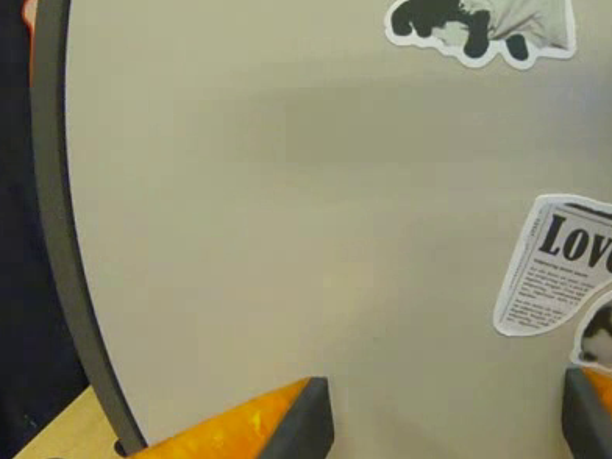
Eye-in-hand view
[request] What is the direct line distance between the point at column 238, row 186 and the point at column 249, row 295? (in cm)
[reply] 4.3 centimeters
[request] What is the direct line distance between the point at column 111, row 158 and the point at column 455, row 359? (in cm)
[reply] 14.2 centimeters
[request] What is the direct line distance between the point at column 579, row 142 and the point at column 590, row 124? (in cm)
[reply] 0.7 centimeters
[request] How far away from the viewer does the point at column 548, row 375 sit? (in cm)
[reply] 15.2 centimeters
